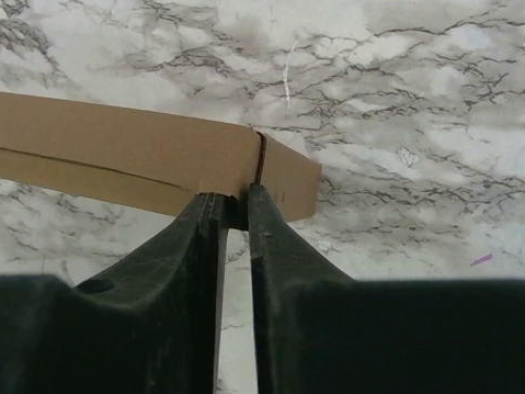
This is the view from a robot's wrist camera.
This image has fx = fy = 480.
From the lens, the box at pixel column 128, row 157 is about 6.2 inches away.
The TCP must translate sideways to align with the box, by 1.4 inches to the left.
